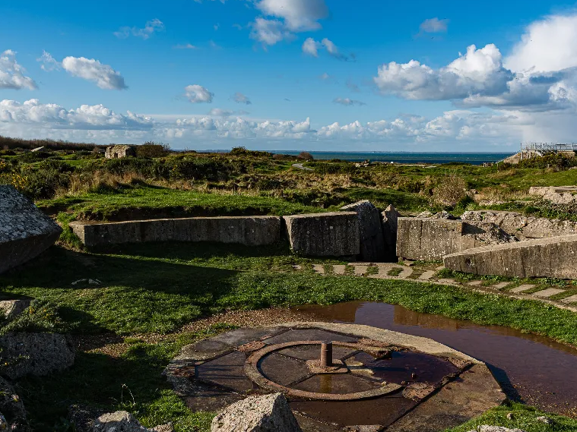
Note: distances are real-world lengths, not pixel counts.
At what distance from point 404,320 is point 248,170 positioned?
27.7m

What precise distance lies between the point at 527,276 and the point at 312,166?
1457 inches

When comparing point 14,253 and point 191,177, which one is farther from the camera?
point 191,177

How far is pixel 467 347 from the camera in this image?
8283mm

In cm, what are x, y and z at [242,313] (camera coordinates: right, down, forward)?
(-83, 178, 975)

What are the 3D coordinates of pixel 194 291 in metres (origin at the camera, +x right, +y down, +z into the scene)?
(-1.85, 1.49, 10.46)

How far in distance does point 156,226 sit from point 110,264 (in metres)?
2.26

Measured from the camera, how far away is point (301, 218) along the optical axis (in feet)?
47.9

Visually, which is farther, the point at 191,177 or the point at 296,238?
the point at 191,177

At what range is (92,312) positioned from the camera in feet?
29.8

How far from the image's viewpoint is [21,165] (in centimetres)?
2555

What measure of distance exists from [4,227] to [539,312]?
1018 cm

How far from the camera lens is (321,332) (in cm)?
839

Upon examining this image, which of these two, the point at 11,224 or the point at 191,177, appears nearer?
the point at 11,224

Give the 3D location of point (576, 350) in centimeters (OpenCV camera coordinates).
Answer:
(431, 202, 822)

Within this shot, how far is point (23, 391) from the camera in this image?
5.70 metres

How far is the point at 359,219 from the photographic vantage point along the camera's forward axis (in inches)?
621

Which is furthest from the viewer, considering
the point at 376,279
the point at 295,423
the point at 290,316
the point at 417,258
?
the point at 417,258

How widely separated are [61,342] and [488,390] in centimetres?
524

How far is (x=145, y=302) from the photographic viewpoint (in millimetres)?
9584

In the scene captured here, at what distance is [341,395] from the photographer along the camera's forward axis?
6.08m

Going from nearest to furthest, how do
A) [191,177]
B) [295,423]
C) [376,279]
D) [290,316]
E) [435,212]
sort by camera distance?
[295,423] < [290,316] < [376,279] < [435,212] < [191,177]

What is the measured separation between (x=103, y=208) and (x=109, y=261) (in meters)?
3.32
